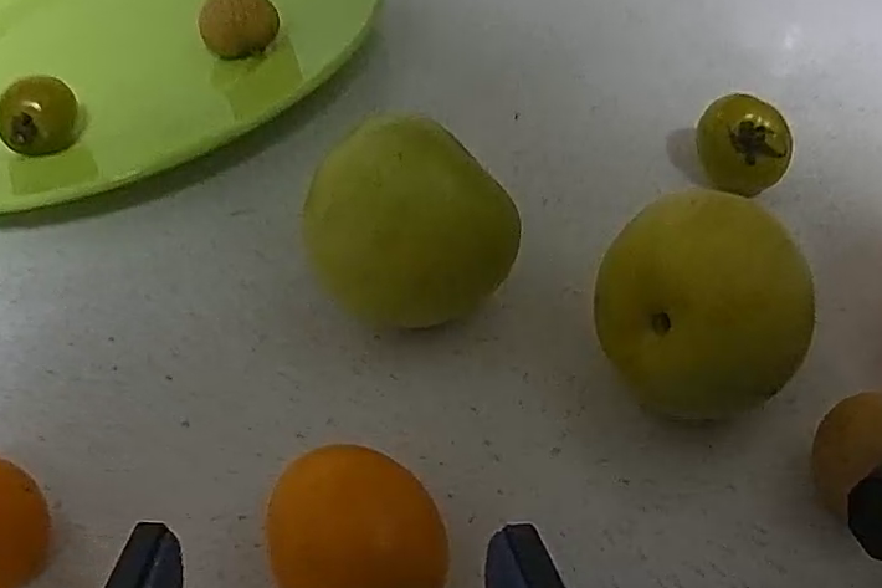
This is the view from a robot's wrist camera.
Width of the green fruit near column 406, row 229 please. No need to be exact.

Around 5 cm across.

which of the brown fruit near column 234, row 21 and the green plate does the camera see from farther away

The green plate, it's more distant.

